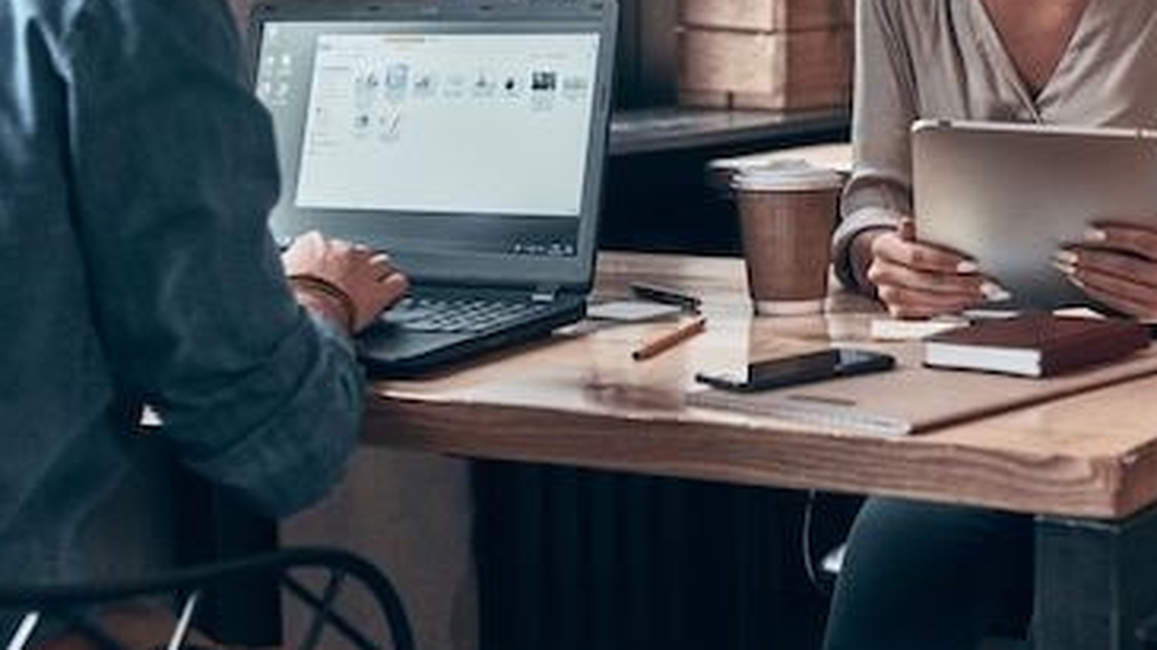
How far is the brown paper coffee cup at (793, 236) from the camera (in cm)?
217.0
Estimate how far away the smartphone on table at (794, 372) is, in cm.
181.8
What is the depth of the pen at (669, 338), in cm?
202.1
